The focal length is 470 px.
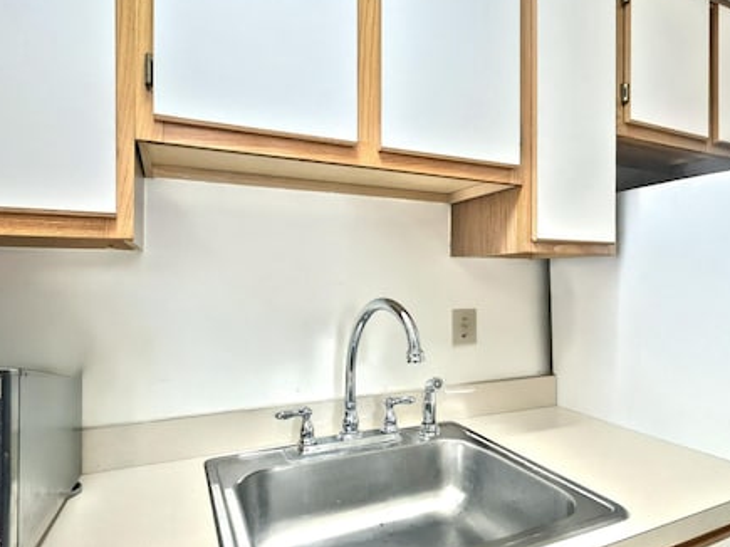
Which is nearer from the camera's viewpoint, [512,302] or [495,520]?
[495,520]

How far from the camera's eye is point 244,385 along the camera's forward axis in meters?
1.20

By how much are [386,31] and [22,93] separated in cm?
65

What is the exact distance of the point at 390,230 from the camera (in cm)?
136

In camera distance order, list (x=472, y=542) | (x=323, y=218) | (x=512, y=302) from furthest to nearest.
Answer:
(x=512, y=302) → (x=323, y=218) → (x=472, y=542)

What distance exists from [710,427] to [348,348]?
91 centimetres

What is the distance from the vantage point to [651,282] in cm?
121

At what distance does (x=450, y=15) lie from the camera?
3.43ft

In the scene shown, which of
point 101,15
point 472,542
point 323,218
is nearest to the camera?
point 101,15

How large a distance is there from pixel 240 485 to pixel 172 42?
87 cm

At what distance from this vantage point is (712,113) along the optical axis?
144 centimetres

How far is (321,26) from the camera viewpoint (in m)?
0.94

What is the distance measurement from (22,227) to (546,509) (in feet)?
3.62

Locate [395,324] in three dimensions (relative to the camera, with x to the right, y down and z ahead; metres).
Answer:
(0.09, 0.15, 1.35)

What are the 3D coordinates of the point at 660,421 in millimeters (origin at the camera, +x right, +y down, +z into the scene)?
(782, 393, 1203)

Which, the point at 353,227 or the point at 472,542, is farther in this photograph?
the point at 353,227

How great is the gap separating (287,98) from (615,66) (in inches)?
35.4

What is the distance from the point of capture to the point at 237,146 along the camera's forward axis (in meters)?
0.91

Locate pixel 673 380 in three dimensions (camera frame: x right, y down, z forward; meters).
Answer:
(0.79, 0.27, 1.17)

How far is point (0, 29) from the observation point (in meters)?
0.76

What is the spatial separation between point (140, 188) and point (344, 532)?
0.90 m

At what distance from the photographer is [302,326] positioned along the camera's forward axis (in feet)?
4.11

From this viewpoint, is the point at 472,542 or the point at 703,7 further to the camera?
the point at 703,7
